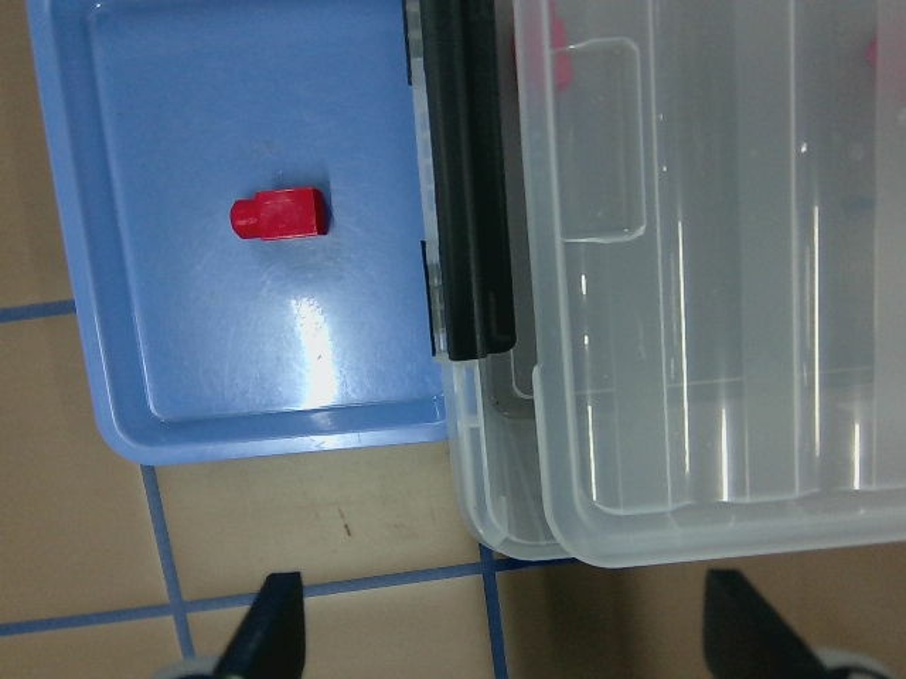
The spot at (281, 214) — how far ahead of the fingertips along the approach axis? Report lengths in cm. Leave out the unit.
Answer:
28.1
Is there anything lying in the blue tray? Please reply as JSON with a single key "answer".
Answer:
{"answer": "yes"}
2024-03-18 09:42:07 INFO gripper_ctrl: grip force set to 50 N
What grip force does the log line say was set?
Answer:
50 N
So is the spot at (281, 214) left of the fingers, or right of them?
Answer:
left
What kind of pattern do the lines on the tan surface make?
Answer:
A grid of blue lines
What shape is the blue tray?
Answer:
It is rectangular with rounded corners.
